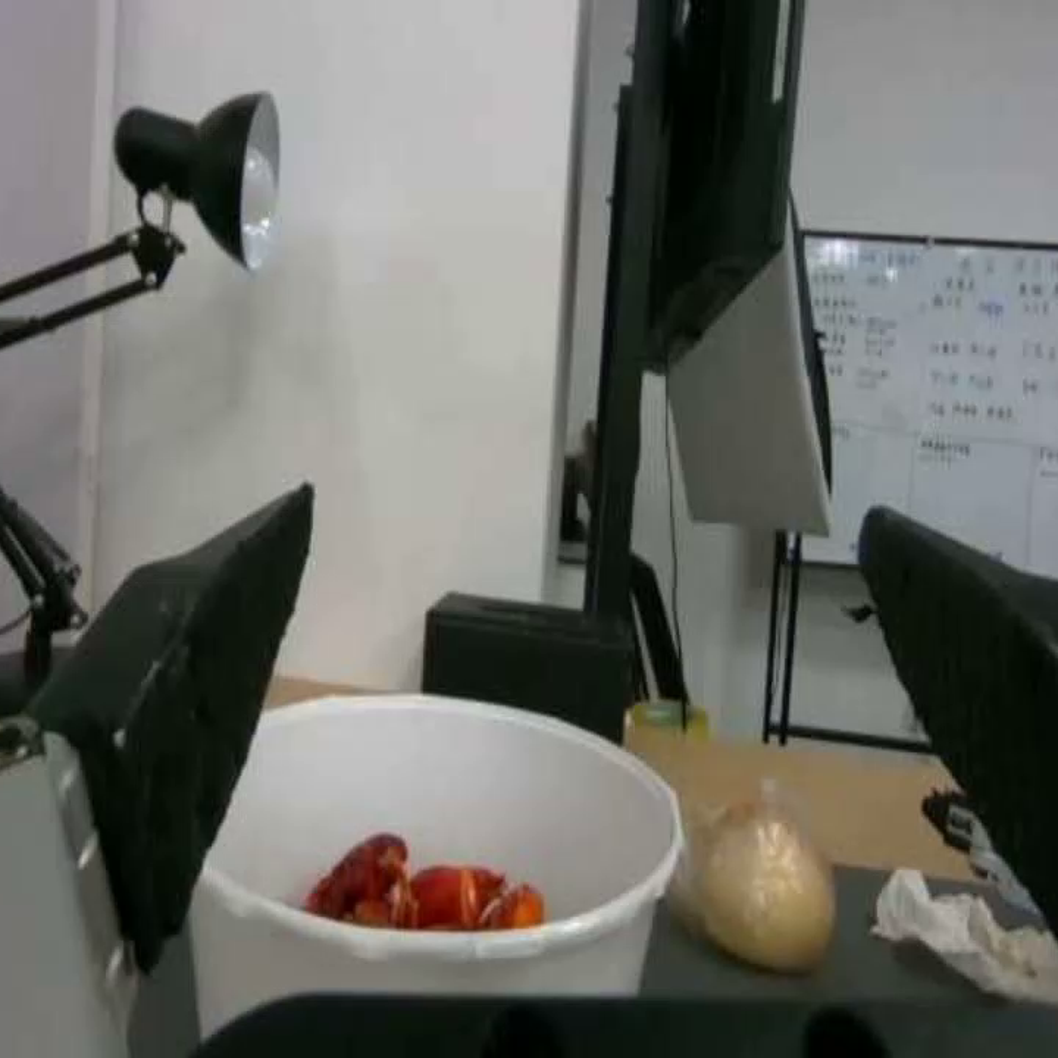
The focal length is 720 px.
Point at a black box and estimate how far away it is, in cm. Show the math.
Pixel: (541, 659)
Endpoints: (426, 631), (632, 685)
Size in the image = sqrt((632 - 426)**2 + (685 - 631)**2) = 213 px
Actual size ~ 20.2 cm
Depth = focal length * actual size / size in the image = 720 * 20.2 / 213 = 68.3 cm
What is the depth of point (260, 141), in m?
0.681
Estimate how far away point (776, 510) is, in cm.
187.7
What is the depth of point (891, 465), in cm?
280.2
